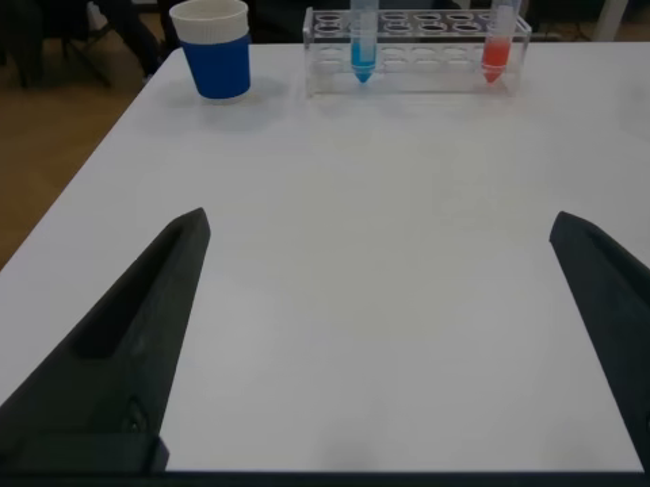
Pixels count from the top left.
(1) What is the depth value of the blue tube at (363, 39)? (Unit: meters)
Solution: By my estimate, the blue tube at (363, 39) is 0.453 meters from the camera.
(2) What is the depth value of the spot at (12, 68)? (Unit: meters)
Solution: By my estimate, the spot at (12, 68) is 2.432 meters from the camera.
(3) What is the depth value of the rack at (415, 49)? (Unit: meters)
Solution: By my estimate, the rack at (415, 49) is 0.490 meters from the camera.
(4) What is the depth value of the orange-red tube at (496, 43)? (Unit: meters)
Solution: By my estimate, the orange-red tube at (496, 43) is 0.452 meters from the camera.
